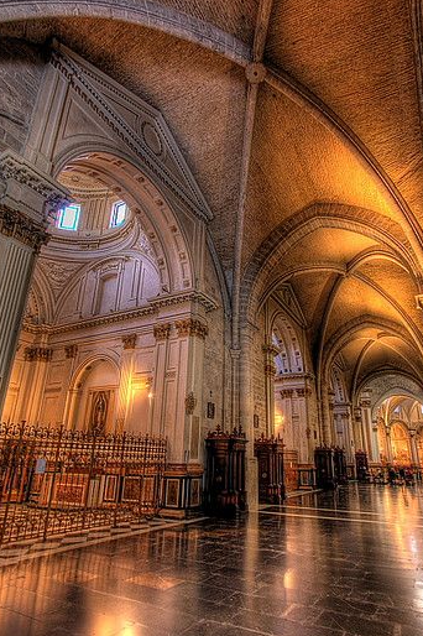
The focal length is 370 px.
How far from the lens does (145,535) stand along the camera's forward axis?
683cm

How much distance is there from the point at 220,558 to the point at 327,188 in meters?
11.8

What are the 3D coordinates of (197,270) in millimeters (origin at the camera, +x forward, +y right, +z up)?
(11801, -428, 1499)

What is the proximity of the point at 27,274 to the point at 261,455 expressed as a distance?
10.9 metres

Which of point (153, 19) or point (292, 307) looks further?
point (292, 307)

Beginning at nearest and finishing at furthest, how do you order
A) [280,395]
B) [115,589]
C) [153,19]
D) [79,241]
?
[115,589] → [153,19] → [79,241] → [280,395]

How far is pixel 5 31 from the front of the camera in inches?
277

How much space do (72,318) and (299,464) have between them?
13.2 metres

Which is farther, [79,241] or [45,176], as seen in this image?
[79,241]

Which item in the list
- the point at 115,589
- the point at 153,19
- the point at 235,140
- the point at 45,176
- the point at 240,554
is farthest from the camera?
the point at 235,140

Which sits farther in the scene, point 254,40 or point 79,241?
point 79,241

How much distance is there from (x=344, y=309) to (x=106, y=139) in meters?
16.8

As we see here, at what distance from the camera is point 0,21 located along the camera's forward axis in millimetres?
6224

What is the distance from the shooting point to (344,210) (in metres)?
13.3

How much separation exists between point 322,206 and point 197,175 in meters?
4.77

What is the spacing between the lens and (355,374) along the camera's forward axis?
98.0 ft

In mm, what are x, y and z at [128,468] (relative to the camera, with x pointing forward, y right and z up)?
(9869, -2225, -4052)

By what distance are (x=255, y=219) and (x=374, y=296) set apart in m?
10.4

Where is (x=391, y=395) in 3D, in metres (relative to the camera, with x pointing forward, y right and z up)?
(36.15, 18.32, -7.88)

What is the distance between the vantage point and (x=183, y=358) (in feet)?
35.5

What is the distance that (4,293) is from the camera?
19.8 feet

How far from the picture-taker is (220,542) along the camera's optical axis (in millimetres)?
6192

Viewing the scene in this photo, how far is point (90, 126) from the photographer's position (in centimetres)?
887
